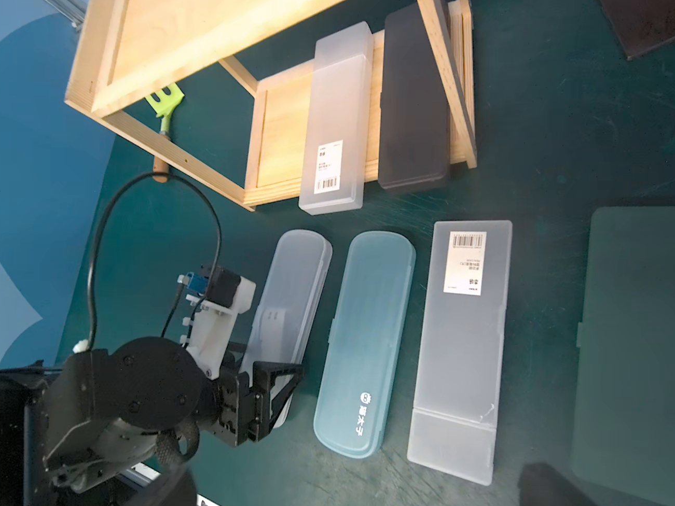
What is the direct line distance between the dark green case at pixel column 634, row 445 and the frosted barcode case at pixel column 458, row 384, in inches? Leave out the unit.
4.9
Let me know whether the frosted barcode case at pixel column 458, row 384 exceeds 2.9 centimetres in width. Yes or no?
yes
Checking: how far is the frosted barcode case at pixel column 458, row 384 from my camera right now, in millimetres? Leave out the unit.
307
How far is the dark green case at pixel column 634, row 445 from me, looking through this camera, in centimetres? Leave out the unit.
24.9
